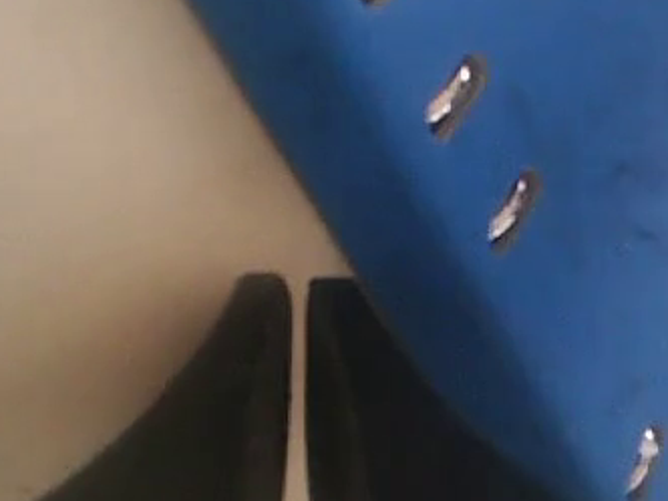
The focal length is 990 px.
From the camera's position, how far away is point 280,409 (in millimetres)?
94

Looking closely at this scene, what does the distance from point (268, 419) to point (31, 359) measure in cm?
3.5

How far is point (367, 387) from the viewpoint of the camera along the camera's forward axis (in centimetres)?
9.1

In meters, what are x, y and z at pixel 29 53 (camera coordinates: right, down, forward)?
(-0.033, -0.021, 0.105)

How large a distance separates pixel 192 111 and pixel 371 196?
0.024 m

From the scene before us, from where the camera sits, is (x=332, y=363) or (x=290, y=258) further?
(x=290, y=258)

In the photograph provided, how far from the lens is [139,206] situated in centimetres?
11.5

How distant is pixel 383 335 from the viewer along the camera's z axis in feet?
0.337

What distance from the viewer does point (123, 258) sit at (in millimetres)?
115

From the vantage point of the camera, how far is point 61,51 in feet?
0.353

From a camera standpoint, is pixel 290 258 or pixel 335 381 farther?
pixel 290 258

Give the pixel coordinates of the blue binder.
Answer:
(588, 39)

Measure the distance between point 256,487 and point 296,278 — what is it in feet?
0.187

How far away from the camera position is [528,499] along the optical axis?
0.073m

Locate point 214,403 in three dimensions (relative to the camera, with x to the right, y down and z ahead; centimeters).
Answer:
(-1.0, 1.3, 8.7)

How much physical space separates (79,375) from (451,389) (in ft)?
0.168

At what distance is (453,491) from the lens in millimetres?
74

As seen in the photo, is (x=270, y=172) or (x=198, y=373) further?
(x=270, y=172)
